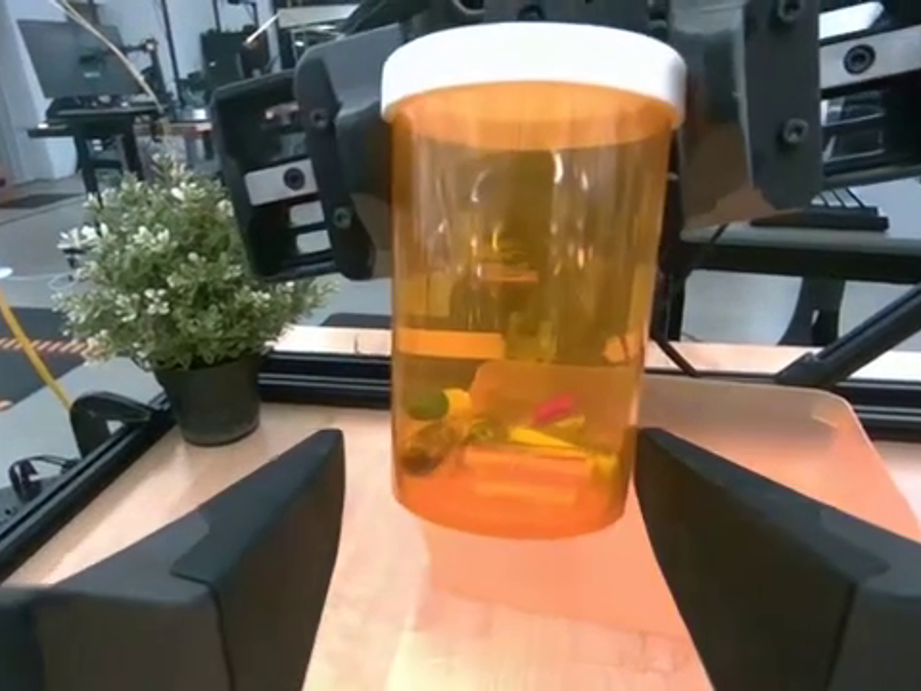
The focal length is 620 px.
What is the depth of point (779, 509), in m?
0.07
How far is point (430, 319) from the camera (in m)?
0.09
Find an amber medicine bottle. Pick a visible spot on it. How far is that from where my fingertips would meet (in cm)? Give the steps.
Where the fingertips would meet: pixel (494, 459), depth ≈ 11.0 cm
Amber medicine bottle: pixel (522, 329), depth ≈ 8.3 cm
Forward = object depth - fingertip depth = 8.3 - 11.0 = -2.7 cm
Right of the fingertips ≈ 0.1 cm
Down from the fingertips ≈ -2.2 cm
Straight-line distance = √(forward² + right² + down²) = √((-2.7)² + 0.1² + (-2.2)²) = 3.5 cm
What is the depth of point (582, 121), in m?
0.08
